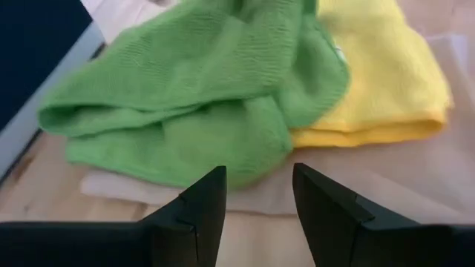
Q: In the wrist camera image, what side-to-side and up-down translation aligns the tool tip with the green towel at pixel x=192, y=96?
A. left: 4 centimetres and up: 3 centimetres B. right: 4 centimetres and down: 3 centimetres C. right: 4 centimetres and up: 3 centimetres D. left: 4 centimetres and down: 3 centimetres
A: A
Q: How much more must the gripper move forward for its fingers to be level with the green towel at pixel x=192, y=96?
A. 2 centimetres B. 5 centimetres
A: B
